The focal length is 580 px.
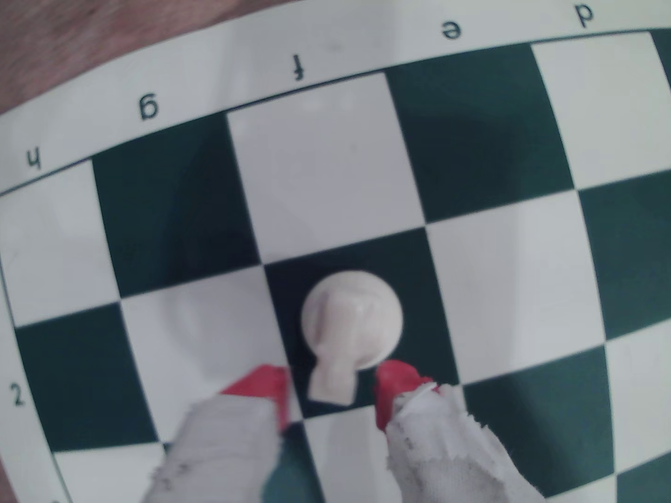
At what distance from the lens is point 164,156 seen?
13.1 centimetres

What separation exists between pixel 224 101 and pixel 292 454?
0.278 ft

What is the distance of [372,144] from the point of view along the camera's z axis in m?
0.127

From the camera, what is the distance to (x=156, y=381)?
132mm

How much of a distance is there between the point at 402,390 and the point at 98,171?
0.295 feet

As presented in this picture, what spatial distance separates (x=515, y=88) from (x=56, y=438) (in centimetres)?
15.0

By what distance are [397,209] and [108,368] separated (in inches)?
3.17

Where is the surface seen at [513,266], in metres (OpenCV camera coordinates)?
(0.040, 0.003, 0.125)

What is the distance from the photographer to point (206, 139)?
130mm

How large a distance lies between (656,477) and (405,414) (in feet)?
0.290

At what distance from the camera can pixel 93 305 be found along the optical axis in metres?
0.133

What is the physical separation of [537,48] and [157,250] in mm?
103

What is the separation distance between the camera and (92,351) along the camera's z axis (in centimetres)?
13.3

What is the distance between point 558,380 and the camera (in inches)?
4.88

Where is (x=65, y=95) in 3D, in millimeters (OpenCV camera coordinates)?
(-71, -42, 133)

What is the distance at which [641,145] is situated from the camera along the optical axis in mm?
121

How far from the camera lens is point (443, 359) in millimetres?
126

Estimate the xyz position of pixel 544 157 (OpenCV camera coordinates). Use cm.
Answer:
(4.8, -2.2, 12.3)
